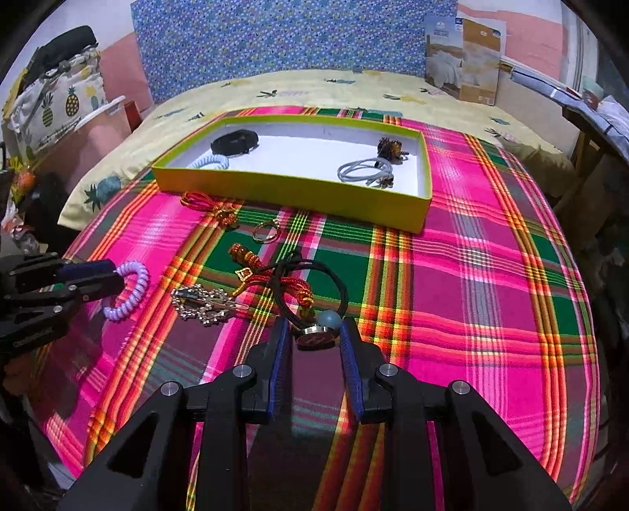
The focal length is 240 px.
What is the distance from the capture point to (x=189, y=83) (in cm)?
99.7

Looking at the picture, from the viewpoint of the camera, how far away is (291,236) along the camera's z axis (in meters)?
0.178

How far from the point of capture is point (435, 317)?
0.133 m

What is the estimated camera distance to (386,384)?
2.81 inches

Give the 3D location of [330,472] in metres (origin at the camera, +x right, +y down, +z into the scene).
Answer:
(0.008, 0.099, 0.083)

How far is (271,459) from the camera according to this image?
0.087 meters

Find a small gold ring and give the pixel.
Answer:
(266, 231)

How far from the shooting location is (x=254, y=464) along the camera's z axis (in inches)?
3.34

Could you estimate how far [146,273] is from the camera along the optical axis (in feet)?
0.506

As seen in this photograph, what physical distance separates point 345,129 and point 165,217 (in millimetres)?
229

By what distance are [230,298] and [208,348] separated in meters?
0.035

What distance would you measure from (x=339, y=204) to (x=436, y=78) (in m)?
1.538

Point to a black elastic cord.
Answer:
(315, 283)

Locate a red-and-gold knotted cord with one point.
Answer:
(267, 275)

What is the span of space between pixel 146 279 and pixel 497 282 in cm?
26.7

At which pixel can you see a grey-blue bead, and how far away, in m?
(330, 320), 0.125 m

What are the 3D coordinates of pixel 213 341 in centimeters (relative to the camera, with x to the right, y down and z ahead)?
(-5.9, 4.6, 12.9)

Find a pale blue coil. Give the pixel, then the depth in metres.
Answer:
(210, 161), 0.256 metres

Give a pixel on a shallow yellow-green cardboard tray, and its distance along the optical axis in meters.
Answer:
(291, 189), 0.179 meters

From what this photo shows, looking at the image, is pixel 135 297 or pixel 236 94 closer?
pixel 135 297

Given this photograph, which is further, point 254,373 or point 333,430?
point 333,430

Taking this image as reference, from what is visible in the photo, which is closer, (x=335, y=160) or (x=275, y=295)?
(x=275, y=295)

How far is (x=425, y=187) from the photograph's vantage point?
0.176 m
